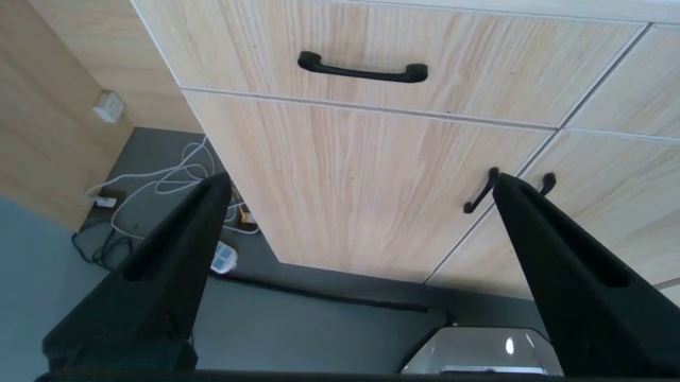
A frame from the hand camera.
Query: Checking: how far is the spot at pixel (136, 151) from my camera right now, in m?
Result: 1.203 meters.
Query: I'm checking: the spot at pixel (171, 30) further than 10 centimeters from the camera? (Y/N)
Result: Y.
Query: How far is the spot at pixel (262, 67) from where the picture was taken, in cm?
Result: 35.1 centimeters.
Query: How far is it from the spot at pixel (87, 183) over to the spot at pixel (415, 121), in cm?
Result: 112.3 centimeters.
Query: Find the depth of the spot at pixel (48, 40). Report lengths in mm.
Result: 941 millimeters.
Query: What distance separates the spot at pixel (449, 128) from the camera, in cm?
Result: 39.4 centimeters.
